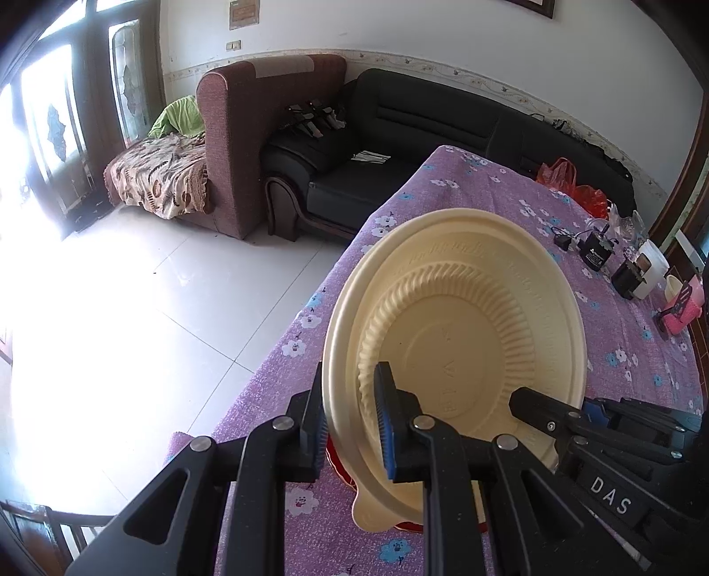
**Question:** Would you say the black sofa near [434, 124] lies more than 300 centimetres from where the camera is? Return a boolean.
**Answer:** false

